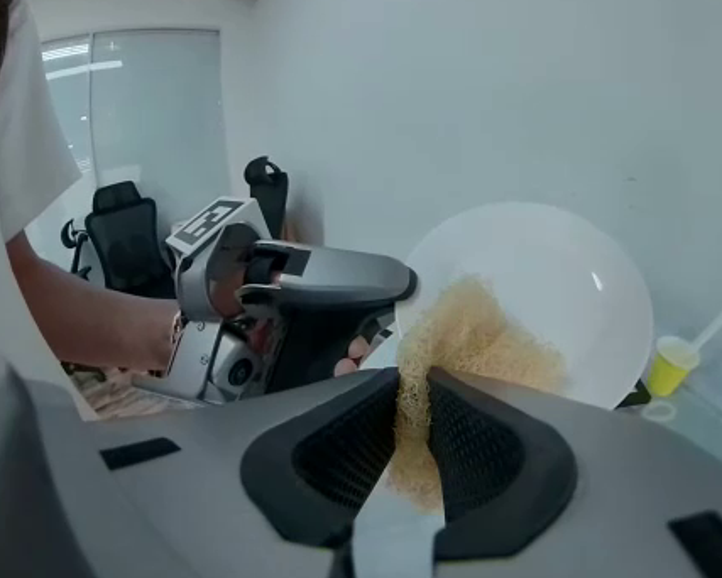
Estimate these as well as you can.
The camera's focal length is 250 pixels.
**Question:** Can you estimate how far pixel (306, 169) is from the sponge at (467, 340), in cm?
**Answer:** 168.7 centimeters

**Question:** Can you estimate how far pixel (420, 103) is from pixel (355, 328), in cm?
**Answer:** 97.5 centimeters

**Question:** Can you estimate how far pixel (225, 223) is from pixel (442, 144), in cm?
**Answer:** 87.8 centimeters

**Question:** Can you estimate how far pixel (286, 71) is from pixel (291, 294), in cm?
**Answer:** 192.6 centimeters

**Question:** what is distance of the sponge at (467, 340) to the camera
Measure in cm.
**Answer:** 11.4 centimeters

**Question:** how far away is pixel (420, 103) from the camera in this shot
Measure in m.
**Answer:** 0.789 meters

